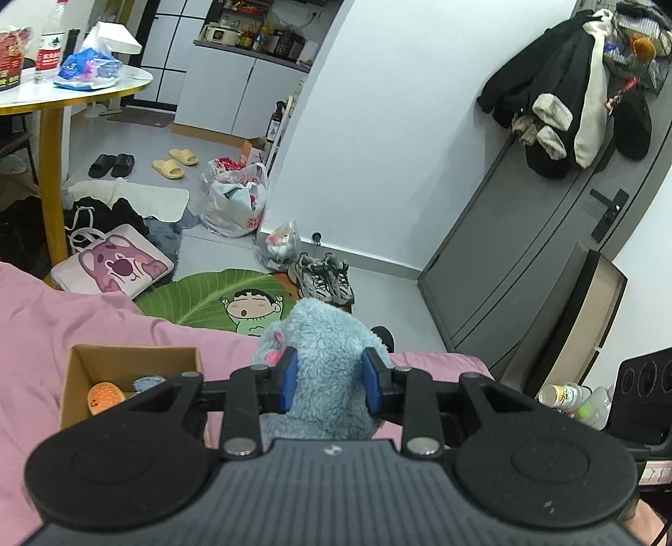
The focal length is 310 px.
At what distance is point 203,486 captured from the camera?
0.04 m

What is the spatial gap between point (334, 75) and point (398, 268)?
103.5 centimetres

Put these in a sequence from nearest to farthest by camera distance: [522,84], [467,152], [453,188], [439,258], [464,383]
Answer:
[464,383] < [522,84] < [467,152] < [453,188] < [439,258]

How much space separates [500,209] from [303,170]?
35.13 inches

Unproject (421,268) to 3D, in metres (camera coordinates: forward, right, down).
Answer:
(1.708, 0.508, -0.074)

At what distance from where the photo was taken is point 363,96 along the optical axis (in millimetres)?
1052

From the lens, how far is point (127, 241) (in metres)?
0.96

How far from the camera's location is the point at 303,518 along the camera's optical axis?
0.04m

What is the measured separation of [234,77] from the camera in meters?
1.84

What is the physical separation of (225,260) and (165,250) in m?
0.26

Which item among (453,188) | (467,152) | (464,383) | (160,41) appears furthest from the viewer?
(160,41)

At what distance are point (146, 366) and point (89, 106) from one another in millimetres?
2850

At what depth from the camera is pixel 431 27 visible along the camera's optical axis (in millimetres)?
854

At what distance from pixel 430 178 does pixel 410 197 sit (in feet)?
0.43

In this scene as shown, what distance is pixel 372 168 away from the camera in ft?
4.17

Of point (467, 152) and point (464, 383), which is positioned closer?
point (464, 383)

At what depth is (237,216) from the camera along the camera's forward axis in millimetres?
1291

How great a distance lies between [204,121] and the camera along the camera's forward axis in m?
2.03

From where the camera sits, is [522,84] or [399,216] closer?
[522,84]

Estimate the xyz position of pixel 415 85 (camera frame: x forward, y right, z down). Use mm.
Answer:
(1029, 333, -776)

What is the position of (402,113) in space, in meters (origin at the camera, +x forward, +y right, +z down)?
(1.111, 0.288, -0.680)

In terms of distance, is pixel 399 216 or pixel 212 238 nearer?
pixel 212 238

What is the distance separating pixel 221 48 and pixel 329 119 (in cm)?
139.4
